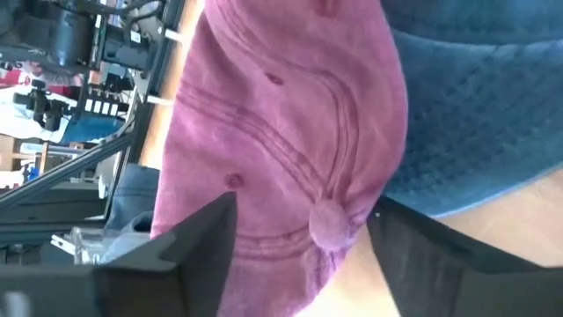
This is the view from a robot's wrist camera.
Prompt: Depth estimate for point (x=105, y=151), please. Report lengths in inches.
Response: 19.5 inches

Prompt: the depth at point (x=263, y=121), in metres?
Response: 0.137 metres

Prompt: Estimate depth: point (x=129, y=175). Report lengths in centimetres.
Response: 36.9 centimetres

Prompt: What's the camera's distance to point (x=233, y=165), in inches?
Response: 5.7 inches

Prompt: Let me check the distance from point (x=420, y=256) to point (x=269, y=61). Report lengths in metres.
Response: 0.089 metres

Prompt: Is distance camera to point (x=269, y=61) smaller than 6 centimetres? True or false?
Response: False

